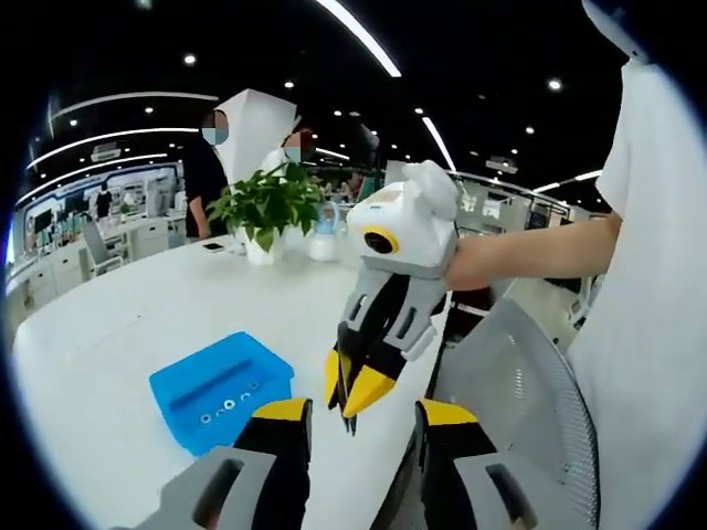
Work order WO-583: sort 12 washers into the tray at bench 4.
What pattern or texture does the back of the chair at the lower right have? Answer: It is covered in a pattern of small holes, like a mesh.
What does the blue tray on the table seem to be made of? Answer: Plastic
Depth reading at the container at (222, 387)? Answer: 26.0 centimeters
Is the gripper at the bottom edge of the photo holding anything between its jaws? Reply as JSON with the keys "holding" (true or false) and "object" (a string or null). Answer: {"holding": false, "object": null}
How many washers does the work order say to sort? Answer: The work order says to sort 12 washers.
